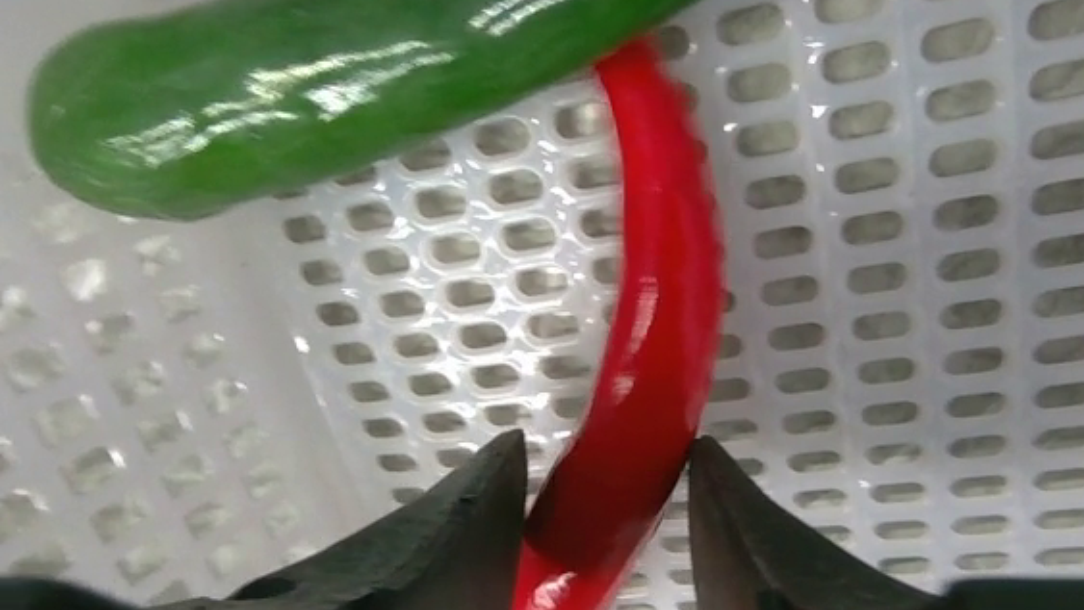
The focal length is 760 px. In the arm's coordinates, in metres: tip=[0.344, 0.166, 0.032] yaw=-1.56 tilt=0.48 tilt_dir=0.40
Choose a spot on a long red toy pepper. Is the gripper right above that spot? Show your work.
Long red toy pepper: pixel (597, 508)
Where the gripper would land: (603, 453)
Gap right in the image ≈ 0.002 m
Gap up in the image ≈ -0.004 m
Image right, in the arm's axes = (cos(yaw), sin(yaw)) = (cos(-1.56), sin(-1.56)) = (0.011, -1.000)
Image up, in the arm's axes = (-sin(yaw), cos(yaw)) = (1.000, 0.011)
Move = gap right · image right + gap up · image up = 0.002 · (0.011, -1.000) + (-0.004) · (1.000, 0.011) = (-0.004, -0.002) m
Target = tip + move = (0.344, 0.166) + (-0.004, -0.002) = (0.340, 0.164) m
Length of the move = √((-0.004)² + (-0.002)²) = 0.004 m
Lined up (within 0.02 m)? 0.004 < 0.02, so yes
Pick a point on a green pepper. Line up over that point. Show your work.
Green pepper: pixel (276, 85)
Where the gripper would land: (603, 453)
Gap right in the image ≈ -0.043 m
Gap up in the image ≈ 0.069 m
Image right, in the arm's axes = (cos(yaw), sin(yaw)) = (cos(-1.56), sin(-1.56)) = (0.011, -1.000)
Image up, in the arm's axes = (-sin(yaw), cos(yaw)) = (1.000, 0.011)
Move = gap right · image right + gap up · image up = -0.043 · (0.011, -1.000) + 0.069 · (1.000, 0.011) = (0.069, 0.044) m
Target = tip + move = (0.344, 0.166) + (0.069, 0.044) = (0.413, 0.210) m
Length of the move = √(0.069² + 0.044²) = 0.082 m
Lined up before the move (within 0.02 m)? 0.082 ≥ 0.02, so no
